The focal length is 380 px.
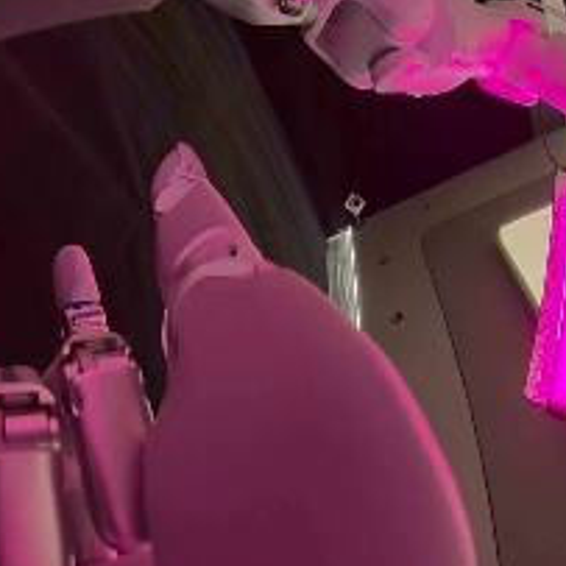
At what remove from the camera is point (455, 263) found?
7.711 feet

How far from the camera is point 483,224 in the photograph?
8.112ft

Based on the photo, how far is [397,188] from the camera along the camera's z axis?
3108 millimetres

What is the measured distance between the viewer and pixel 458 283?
2227mm
